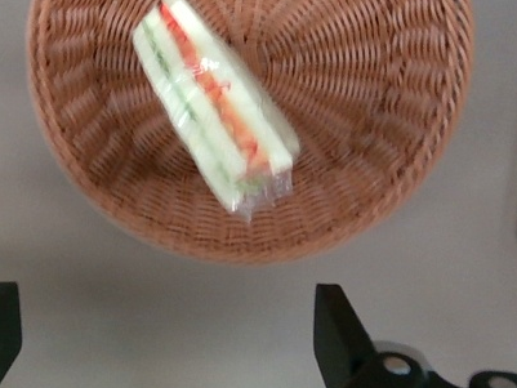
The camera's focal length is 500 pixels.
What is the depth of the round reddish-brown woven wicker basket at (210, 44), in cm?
32.4
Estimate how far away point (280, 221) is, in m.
0.393
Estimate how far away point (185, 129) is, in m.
0.302
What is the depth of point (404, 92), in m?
0.361
